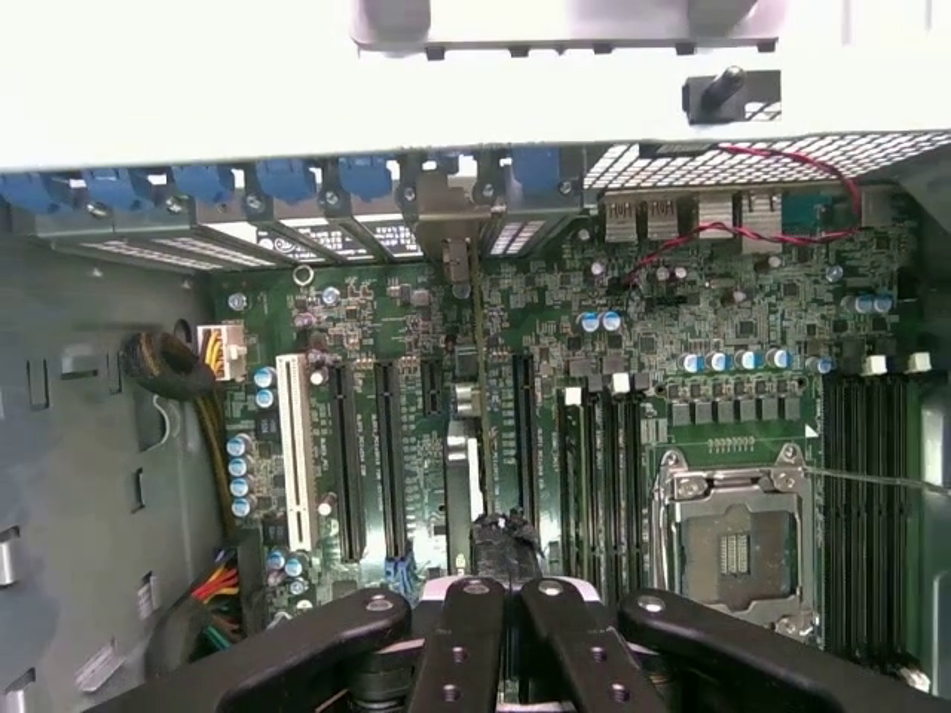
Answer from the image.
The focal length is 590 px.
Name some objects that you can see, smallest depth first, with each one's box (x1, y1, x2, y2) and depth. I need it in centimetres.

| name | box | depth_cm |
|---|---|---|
| blue plastic clip | [0, 172, 74, 214] | 13.8 |
| blue plastic clip | [82, 168, 155, 212] | 13.9 |
| blue plastic clip | [256, 159, 318, 204] | 14.0 |
| blue plastic clip | [172, 165, 235, 205] | 14.1 |
| blue plastic clip | [340, 156, 392, 202] | 14.2 |
| blue plastic clip | [511, 146, 562, 195] | 14.2 |
| black cable bundle | [122, 333, 215, 401] | 20.0 |
| white PCI slot | [276, 354, 318, 551] | 25.2 |
| blue capacitor | [600, 310, 623, 333] | 25.5 |
| blue capacitor | [253, 367, 276, 389] | 25.6 |
| blue capacitor | [254, 389, 275, 408] | 25.7 |
| blue capacitor | [580, 312, 600, 333] | 25.7 |
| blue capacitor | [226, 434, 253, 458] | 25.7 |
| blue capacitor | [227, 456, 253, 478] | 25.7 |
| blue capacitor | [230, 498, 254, 518] | 25.8 |
| blue capacitor | [229, 478, 250, 498] | 25.8 |
| black memory slot | [513, 355, 539, 526] | 26.2 |
| black memory slot | [328, 365, 366, 561] | 26.4 |
| black memory slot | [374, 361, 409, 557] | 26.7 |

